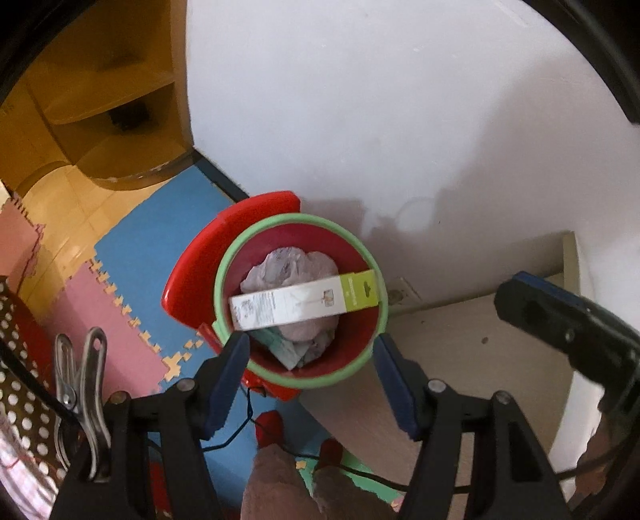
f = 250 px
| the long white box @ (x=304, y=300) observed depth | 33.1 cm |
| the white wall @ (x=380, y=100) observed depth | 27.0 cm |
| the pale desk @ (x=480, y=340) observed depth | 29.6 cm |
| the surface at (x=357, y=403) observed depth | 44.5 cm |
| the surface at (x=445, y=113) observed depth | 22.7 cm |
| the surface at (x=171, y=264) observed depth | 70.4 cm |
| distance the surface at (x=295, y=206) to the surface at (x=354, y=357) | 25.3 cm |
